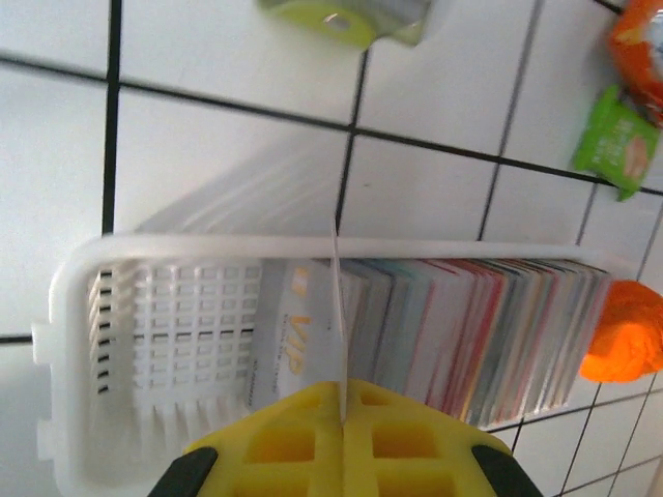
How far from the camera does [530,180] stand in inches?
10.00

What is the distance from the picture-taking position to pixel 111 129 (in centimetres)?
14.9

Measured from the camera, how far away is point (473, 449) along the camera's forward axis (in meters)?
0.06

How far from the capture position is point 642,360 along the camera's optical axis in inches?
10.37

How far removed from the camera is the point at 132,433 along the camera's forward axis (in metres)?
0.17

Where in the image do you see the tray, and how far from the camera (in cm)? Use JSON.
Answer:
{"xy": [79, 311], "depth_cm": 12.3}

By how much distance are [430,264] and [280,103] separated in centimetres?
9.5

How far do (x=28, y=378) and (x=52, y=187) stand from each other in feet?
0.25

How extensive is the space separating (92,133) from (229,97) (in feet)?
0.17

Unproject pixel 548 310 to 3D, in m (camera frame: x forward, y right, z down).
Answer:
(0.205, 0.110, 0.029)

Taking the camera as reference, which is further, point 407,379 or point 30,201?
point 407,379

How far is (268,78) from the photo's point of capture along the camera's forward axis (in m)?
0.17

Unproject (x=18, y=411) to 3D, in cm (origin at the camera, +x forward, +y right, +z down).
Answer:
(16.1, -12.4, 6.3)

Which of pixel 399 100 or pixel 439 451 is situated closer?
pixel 439 451

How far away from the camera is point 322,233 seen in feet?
0.66

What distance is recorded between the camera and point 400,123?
0.662ft

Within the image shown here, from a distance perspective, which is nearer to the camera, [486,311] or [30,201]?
[30,201]

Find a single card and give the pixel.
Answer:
(336, 300)

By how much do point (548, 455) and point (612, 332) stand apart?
16.4 centimetres
